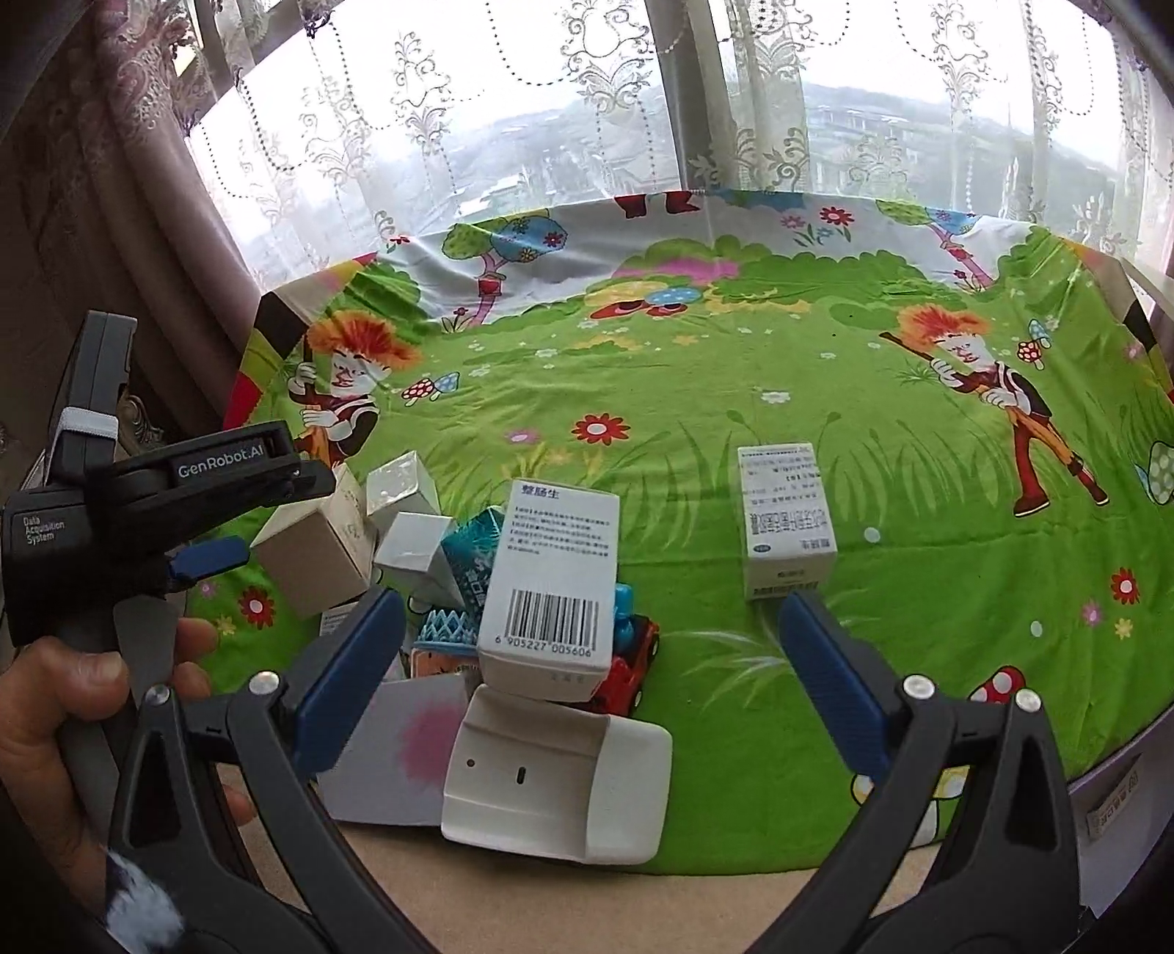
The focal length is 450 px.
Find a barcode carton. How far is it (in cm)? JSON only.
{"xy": [551, 580], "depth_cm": 13.5}
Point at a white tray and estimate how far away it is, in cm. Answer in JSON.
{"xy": [558, 786], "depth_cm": 14.1}
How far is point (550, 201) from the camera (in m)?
0.540
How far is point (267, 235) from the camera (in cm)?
53.7
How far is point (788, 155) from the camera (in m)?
0.440
